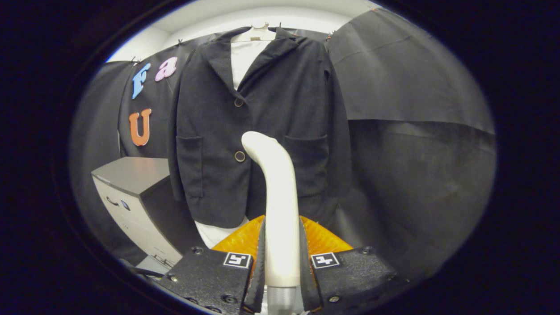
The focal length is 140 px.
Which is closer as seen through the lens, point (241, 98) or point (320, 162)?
point (241, 98)

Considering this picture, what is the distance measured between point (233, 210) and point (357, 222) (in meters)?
0.64

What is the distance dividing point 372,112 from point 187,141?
0.57 metres

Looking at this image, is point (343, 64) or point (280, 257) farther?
point (343, 64)

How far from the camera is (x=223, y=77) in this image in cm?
23.2

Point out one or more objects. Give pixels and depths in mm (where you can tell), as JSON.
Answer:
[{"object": "white garment", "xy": [244, 58], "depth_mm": 251}, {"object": "pale hanger", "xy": [254, 33]}]

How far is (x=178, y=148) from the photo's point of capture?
274mm

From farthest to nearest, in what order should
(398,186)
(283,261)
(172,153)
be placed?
(398,186), (172,153), (283,261)

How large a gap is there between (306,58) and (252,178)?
1.145ft

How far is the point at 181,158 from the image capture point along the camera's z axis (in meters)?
0.28

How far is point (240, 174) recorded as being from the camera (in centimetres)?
28.5

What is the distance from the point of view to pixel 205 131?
0.27 m

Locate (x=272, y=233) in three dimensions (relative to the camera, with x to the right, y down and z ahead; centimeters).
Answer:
(-0.7, 6.9, 10.0)

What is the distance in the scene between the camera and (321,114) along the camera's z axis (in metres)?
0.28

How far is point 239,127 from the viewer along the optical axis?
273 mm

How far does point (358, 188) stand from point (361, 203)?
8.9 centimetres

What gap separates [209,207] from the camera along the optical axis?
0.30 m

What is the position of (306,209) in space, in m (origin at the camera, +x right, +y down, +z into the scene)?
(0.058, 0.134, 0.298)
